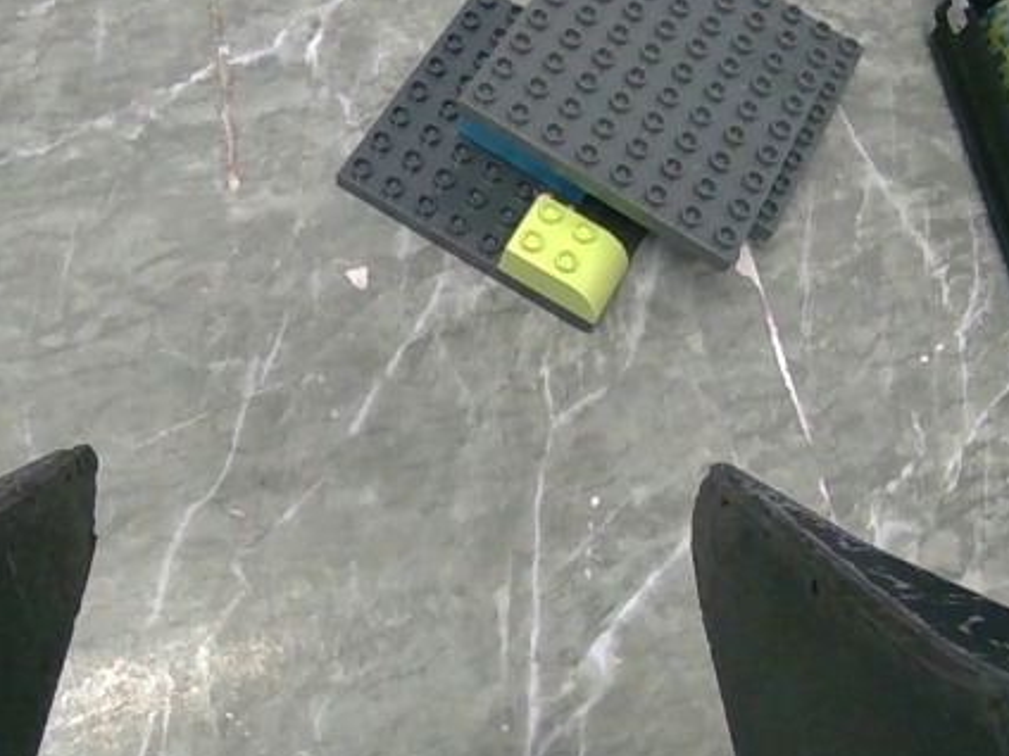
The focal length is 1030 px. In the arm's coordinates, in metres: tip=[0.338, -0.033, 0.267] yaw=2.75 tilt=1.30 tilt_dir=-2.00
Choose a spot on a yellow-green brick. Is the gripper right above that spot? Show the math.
Yellow-green brick: pixel (565, 257)
Spot straight below the gripper: (319, 673)
Error right in the image ≈ 0.091 m
Error up in the image ≈ 0.162 m
Image right, in the arm's axes = (cos(yaw), sin(yaw)) = (cos(2.75), sin(2.75)) = (-0.924, 0.382)
Image up, in the arm's axes = (-sin(yaw), cos(yaw)) = (-0.382, -0.924)
Move = error right * image right + error up * image up = 0.091 * (-0.924, 0.382) + 0.162 * (-0.382, -0.924) = (-0.146, -0.115) m
Goal = tip + move = (0.338, -0.033) + (-0.146, -0.115) = (0.192, -0.148) m
Distance to move = sqrt((-0.146)^2 + (-0.115)^2) = 0.186 m
Lined up (within 0.02 m)? 0.186 >= 0.02, so no
